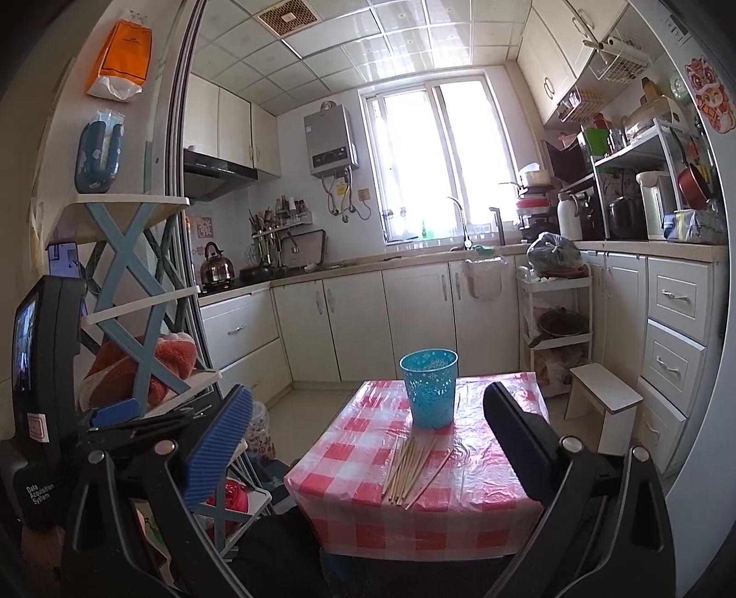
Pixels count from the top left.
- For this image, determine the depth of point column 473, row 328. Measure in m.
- 1.49m
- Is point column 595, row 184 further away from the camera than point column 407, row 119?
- No
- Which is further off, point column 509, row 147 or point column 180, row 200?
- Point column 509, row 147
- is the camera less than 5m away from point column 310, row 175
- Yes
